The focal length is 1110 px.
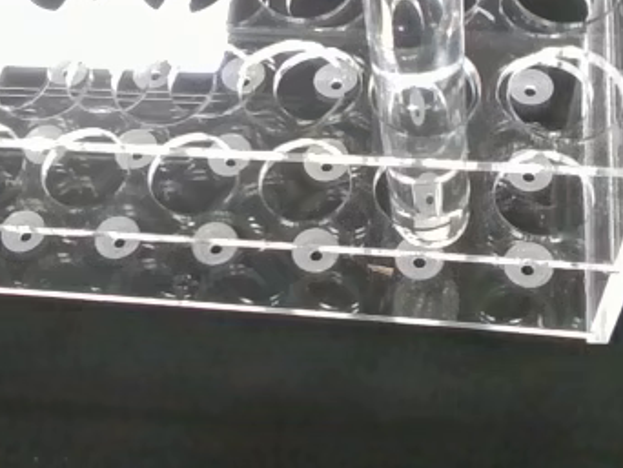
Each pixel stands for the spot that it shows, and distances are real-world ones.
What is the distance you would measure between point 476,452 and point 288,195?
6.7 centimetres

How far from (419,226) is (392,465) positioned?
0.167 feet

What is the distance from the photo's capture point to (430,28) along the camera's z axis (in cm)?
19.1

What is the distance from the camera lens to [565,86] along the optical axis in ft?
0.890

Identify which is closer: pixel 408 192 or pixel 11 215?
pixel 408 192

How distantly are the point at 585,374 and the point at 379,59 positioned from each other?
87 millimetres

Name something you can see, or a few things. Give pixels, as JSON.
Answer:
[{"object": "clear test tube", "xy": [410, 17]}]

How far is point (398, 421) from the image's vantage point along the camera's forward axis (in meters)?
0.241

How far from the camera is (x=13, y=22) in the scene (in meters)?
0.231

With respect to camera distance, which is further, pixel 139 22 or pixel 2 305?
pixel 2 305

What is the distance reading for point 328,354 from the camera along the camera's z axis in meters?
0.249

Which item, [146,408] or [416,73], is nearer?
[416,73]

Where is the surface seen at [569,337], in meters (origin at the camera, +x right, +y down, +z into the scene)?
(0.055, 0.022, 0.248)

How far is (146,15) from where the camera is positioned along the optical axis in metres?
0.229

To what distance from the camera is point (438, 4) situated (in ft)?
0.615

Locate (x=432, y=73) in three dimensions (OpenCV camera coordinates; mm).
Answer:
(22, -29, 200)

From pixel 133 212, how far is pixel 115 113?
0.025m

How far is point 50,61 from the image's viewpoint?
234 mm
